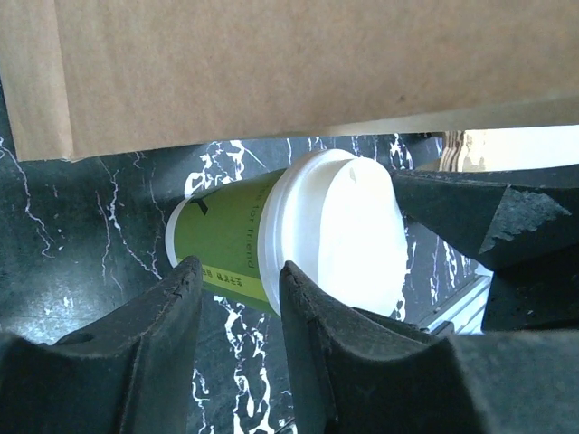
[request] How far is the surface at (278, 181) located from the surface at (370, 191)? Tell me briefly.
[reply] The distance of the surface at (278, 181) from the surface at (370, 191) is about 4.3 centimeters.
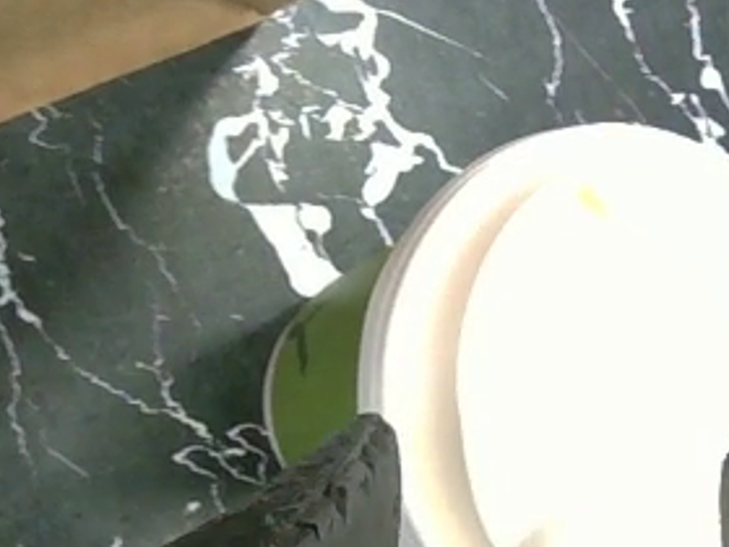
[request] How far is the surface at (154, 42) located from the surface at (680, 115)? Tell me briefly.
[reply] The distance of the surface at (154, 42) from the surface at (680, 115) is about 15.5 centimeters.
